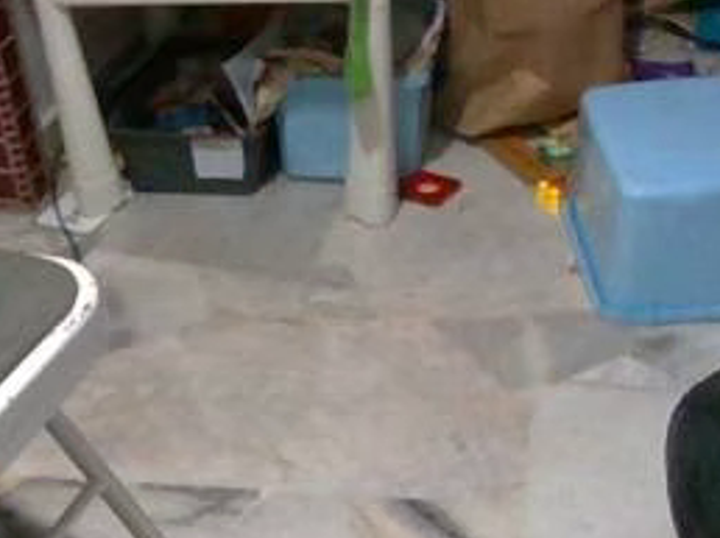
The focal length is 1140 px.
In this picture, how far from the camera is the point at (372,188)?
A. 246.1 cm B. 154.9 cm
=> B
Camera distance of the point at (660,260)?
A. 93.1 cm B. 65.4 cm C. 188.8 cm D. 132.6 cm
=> D
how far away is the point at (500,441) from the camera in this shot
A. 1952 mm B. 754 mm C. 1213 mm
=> C
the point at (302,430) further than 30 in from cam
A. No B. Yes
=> B
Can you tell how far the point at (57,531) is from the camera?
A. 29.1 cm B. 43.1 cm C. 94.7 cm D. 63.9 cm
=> C
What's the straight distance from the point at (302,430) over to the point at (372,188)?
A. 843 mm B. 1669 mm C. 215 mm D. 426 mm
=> D
